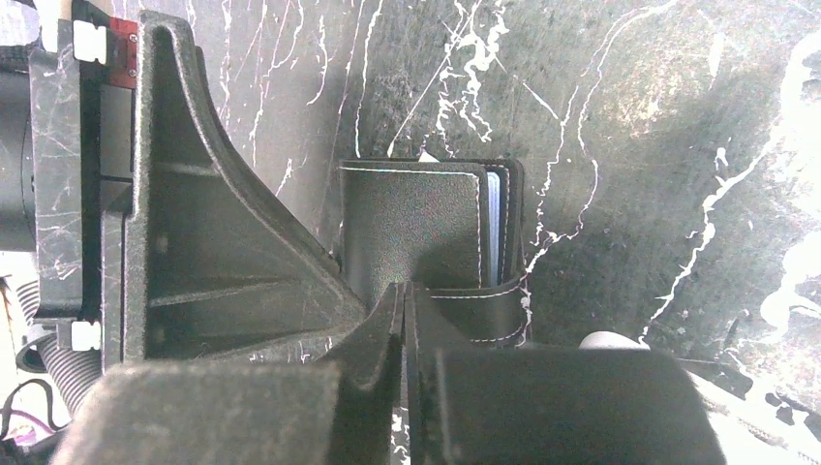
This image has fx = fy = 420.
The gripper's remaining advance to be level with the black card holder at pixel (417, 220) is 2.0 cm.
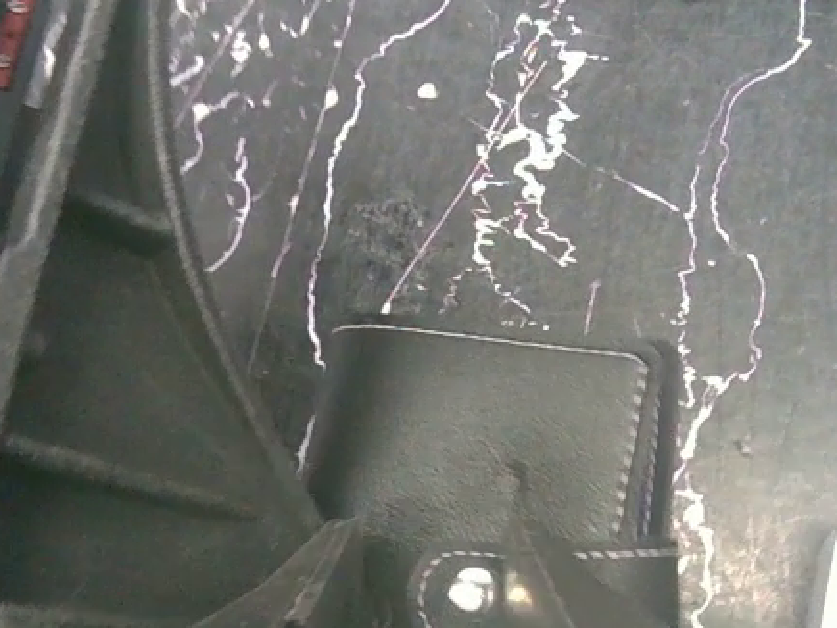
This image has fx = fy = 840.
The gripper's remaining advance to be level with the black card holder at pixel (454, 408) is 2.7 cm.
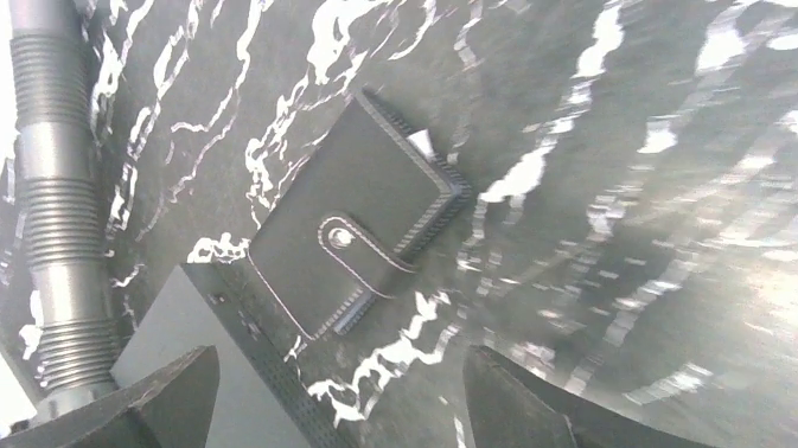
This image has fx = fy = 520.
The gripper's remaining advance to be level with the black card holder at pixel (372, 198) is 9.8 cm.
